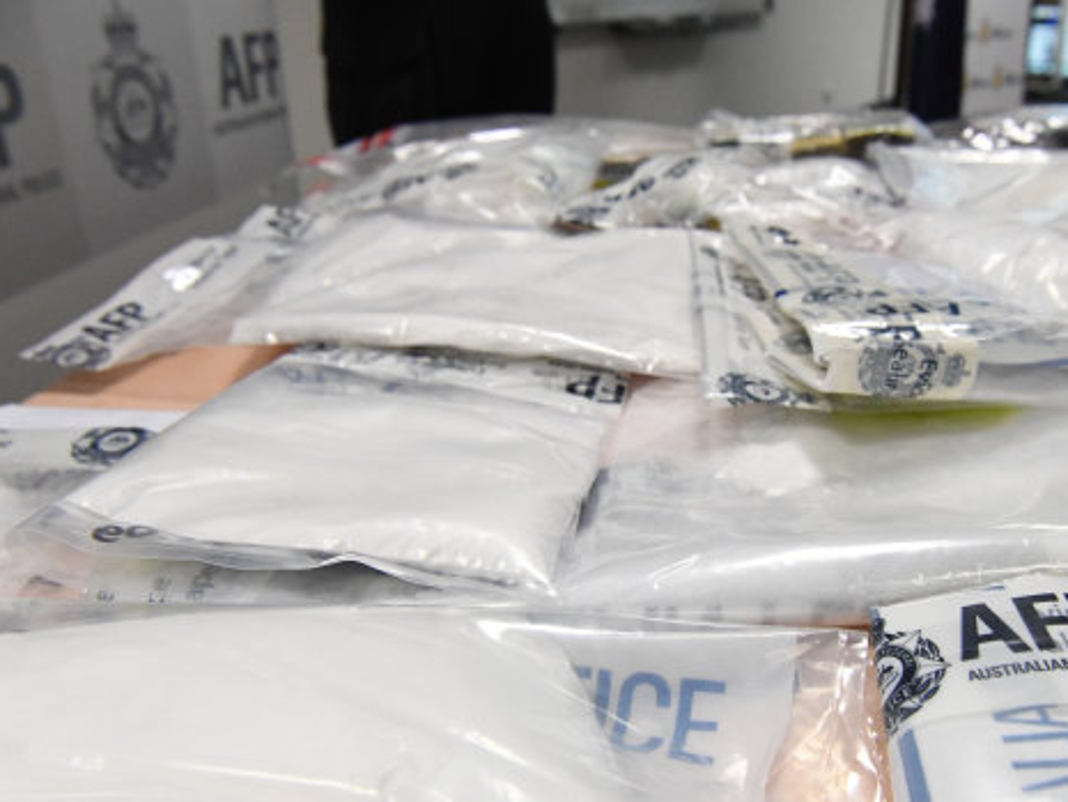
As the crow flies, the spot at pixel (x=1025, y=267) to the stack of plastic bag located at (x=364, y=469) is 475 mm.
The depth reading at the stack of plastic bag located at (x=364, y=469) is 553 mm.
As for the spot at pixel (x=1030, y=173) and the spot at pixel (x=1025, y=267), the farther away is the spot at pixel (x=1030, y=173).
